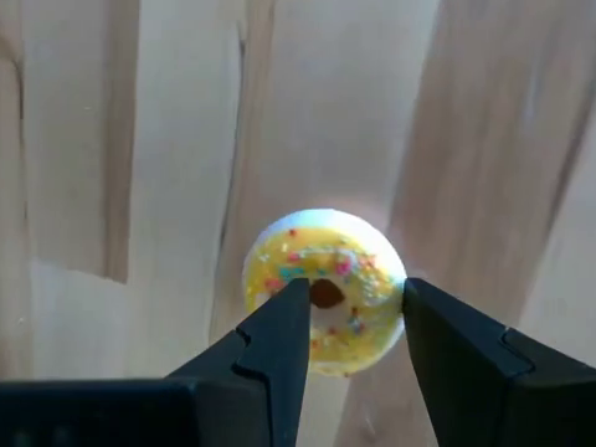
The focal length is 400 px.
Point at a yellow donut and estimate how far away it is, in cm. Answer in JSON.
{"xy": [330, 268], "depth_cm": 10.3}
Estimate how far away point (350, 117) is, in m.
0.11
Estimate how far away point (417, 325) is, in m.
0.09
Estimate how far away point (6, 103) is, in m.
0.14
